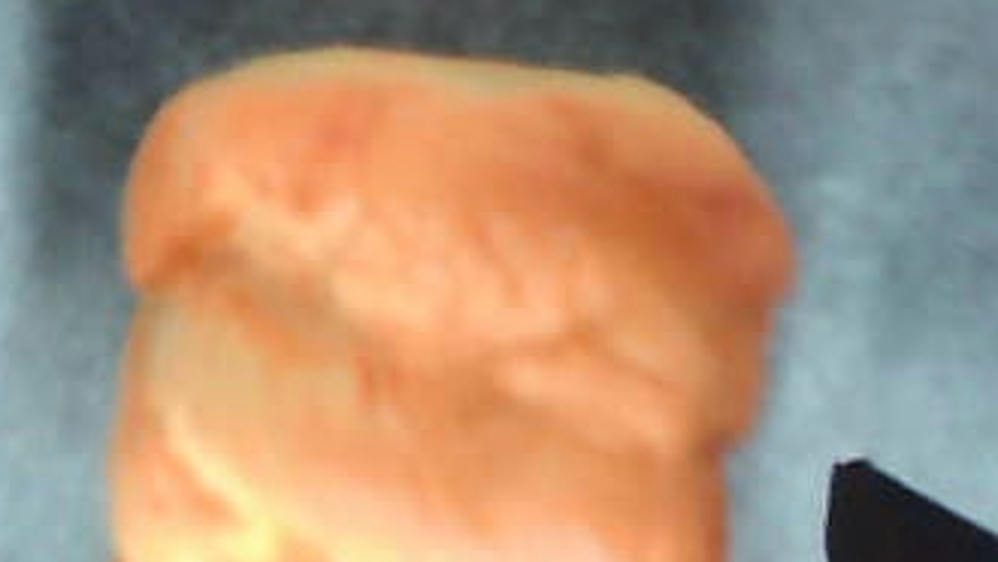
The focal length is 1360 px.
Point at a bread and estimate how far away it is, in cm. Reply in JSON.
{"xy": [443, 376], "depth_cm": 10.8}
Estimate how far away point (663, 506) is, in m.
0.107
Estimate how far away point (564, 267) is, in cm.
10.6
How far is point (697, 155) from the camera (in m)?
0.112
